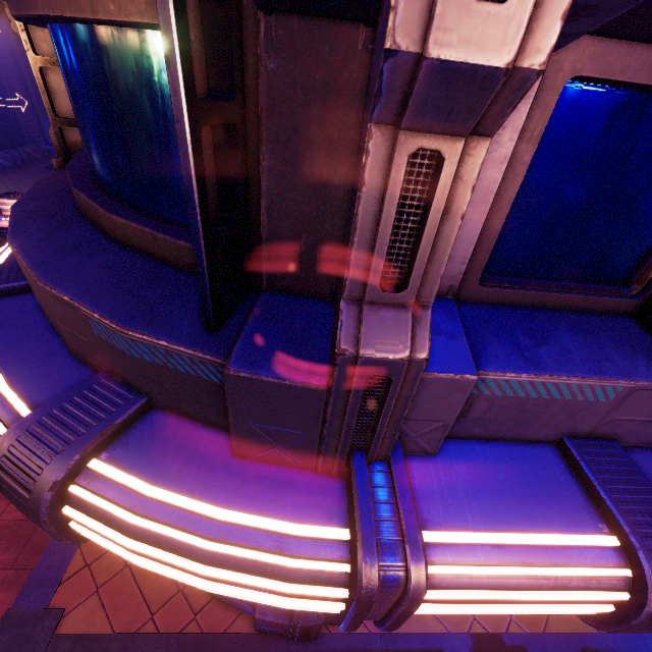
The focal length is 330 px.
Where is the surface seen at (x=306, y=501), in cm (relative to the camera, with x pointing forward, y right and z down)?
(186, -11, 100)

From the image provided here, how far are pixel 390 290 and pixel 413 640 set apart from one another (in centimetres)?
615

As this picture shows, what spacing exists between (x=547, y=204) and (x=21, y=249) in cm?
370

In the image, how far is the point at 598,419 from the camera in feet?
7.20

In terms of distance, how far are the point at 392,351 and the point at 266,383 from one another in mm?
633

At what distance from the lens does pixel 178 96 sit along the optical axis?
121 cm

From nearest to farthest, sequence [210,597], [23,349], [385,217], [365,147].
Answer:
[365,147] < [385,217] < [23,349] < [210,597]

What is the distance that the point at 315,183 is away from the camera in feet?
5.05

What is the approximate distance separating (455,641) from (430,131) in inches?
272

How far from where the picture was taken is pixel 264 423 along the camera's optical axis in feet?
5.86

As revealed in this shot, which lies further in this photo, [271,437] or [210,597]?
[210,597]

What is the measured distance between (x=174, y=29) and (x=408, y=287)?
1222 mm

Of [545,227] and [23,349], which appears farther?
[23,349]

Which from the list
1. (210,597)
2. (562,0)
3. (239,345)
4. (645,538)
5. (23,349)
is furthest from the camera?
(210,597)

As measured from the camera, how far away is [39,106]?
24.4m

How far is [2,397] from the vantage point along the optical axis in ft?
7.23

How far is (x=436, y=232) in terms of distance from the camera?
1224 millimetres

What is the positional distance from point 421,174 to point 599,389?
185 centimetres

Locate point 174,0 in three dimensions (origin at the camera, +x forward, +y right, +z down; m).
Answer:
(1.06, -0.49, -1.06)

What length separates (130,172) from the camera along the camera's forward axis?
2.27m

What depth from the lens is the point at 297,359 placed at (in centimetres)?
165

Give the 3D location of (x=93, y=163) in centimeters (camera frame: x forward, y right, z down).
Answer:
(267, -191, -133)

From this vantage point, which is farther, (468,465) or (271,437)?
(468,465)
